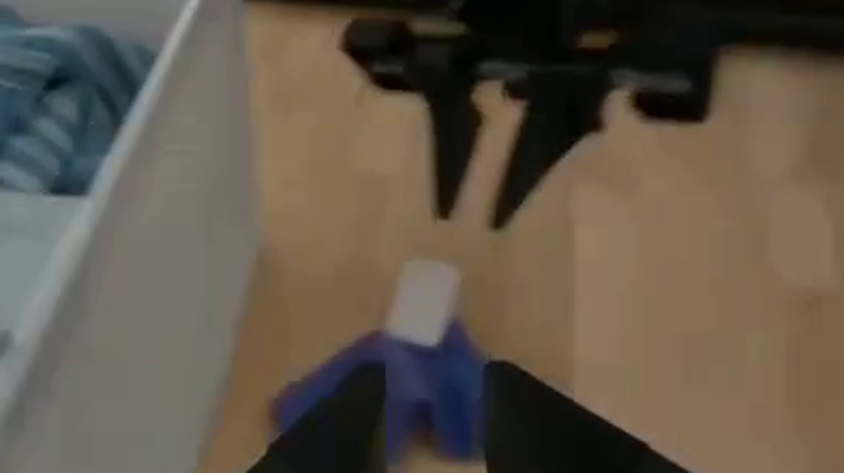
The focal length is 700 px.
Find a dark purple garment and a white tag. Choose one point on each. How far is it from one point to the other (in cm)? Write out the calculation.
Dark purple garment: pixel (433, 373), depth: about 38.1 cm
White tag: pixel (427, 281), depth: about 42.1 cm
Difference in the image plane: about 5.0 cm
Depth difference = 42.1 - 38.1 = 4.0 cm
Total distance = sqrt(difference in the image plane^2 + depth difference^2) = sqrt(5.0^2 + 4.0^2) = 6.4 cm
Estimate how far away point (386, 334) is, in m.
0.402
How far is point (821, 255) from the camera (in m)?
0.455
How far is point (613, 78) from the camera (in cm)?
31.1
